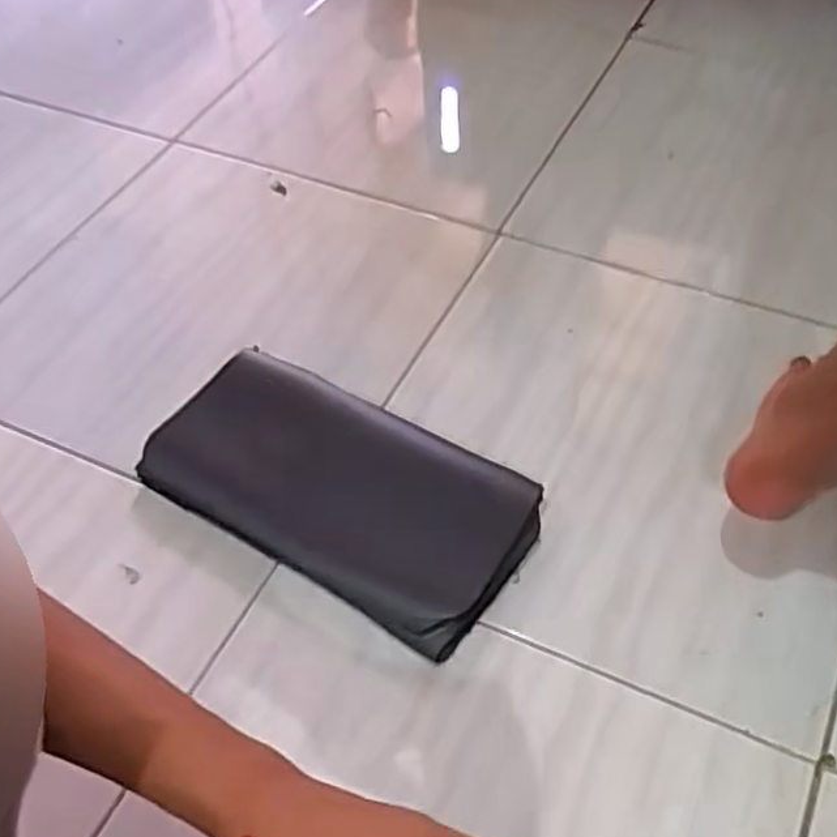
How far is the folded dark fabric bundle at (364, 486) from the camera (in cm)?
67.9
